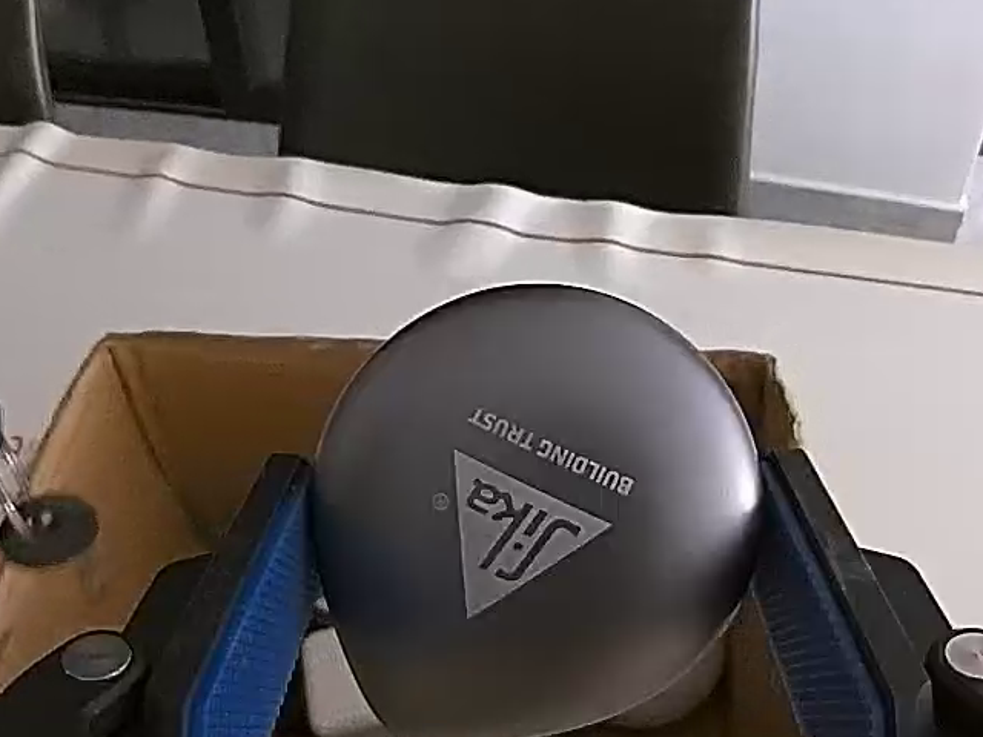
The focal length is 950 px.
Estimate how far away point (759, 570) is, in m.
0.104
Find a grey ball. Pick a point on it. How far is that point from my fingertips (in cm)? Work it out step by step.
Where the fingertips would meet: pixel (543, 494), depth ≈ 12.9 cm
Grey ball: pixel (533, 522), depth ≈ 9.9 cm
Ahead = object depth - fingertip depth = 9.9 - 12.9 = -3.0 cm
Right of the fingertips ≈ -0.1 cm
Down from the fingertips ≈ -0.5 cm
Straight-line distance = √(ahead² + right² + down²) = √((-3.0)² + (-0.1)² + (-0.5)²) = 3.0 cm
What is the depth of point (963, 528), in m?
0.404
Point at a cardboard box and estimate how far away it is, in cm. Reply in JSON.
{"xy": [166, 426], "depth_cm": 33.0}
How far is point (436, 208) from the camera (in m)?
0.574
